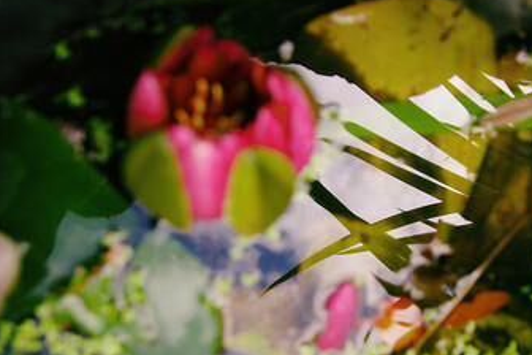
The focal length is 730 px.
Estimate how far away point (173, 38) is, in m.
0.24
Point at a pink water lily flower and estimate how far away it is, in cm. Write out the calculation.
Location: (212, 122)
Opposite edges: (129, 183), (285, 72)
Apparent size = √((285 − 129)² + (183 − 72)²) = 191 px
True size ≈ 6.3 cm
Distance from the camera = focal length × true size ÷ apparent size = 730 × 6.3 ÷ 191 = 24.1 cm
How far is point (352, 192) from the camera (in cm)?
25.8
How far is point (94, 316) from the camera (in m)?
0.24
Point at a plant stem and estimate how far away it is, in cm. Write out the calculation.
Location: (472, 281)
Opposite edges: (415, 349), (528, 214)
Apparent size = √((528 − 415)² + (349 − 214)²) = 176 px
True size ≈ 6.4 cm
Distance from the camera = focal length × true size ÷ apparent size = 730 × 6.4 ÷ 176 = 26.5 cm
